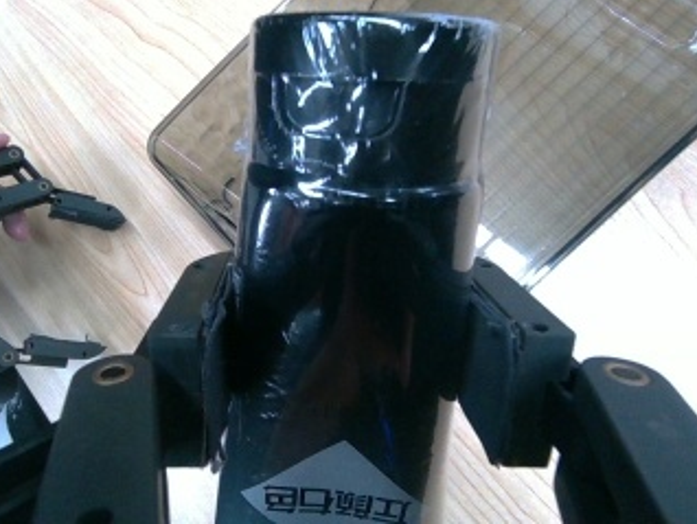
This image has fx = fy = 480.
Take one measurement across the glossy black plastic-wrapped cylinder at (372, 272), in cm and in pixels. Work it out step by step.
True size ≈ 3.9 cm
Edges: (235, 259), (466, 281)
Size in the image = √((466 − 235)² + (281 − 259)²) = 232 px
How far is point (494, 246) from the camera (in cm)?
24.0
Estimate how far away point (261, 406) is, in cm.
8.0
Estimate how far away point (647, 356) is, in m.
0.214
